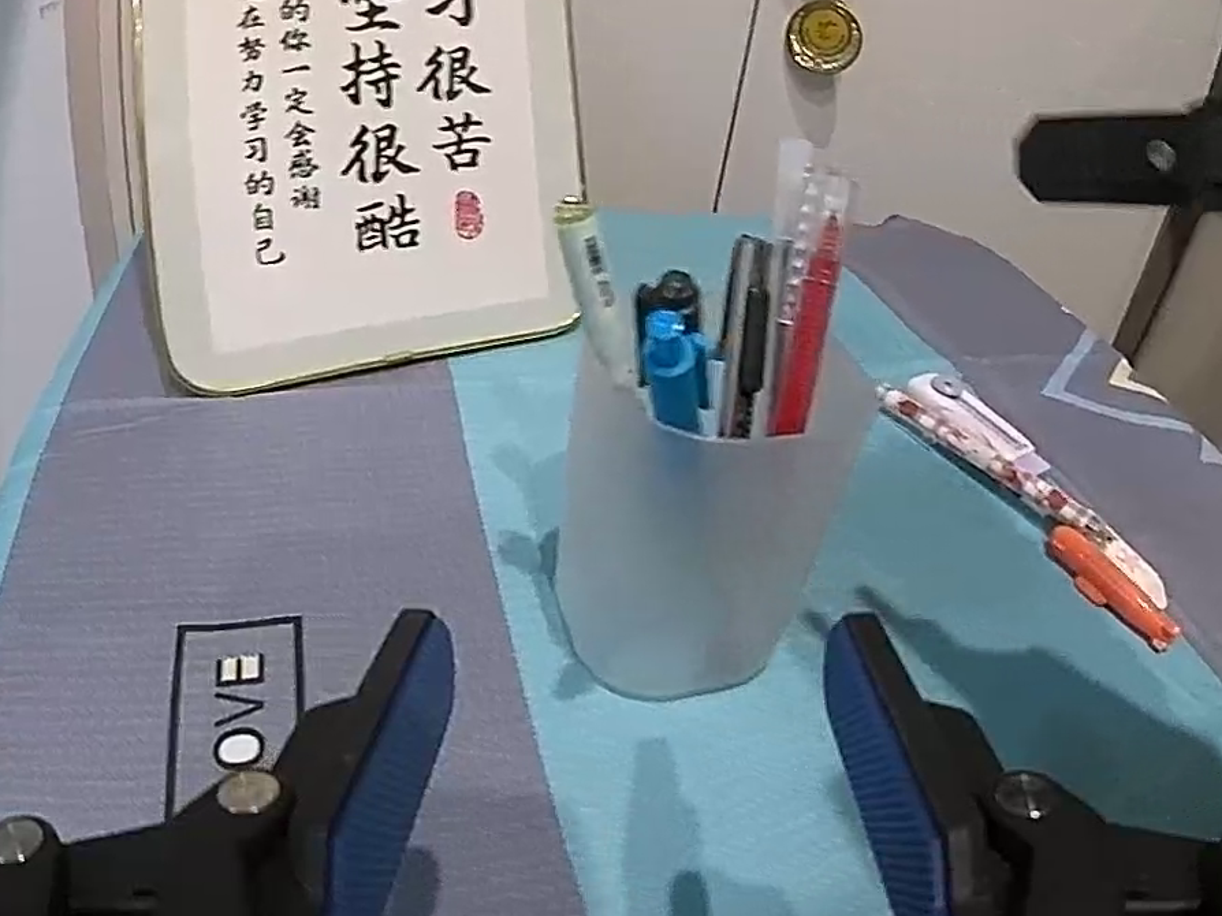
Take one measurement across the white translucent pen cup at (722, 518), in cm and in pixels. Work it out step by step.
Actual size ≈ 6.7 cm
Edge pixels: (564, 502), (826, 530)
Size in pixels = sqrt((826 - 564)^2 + (530 - 502)^2) = 263 px
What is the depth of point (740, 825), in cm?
19.8
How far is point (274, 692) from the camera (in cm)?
20.4
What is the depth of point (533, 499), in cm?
28.9
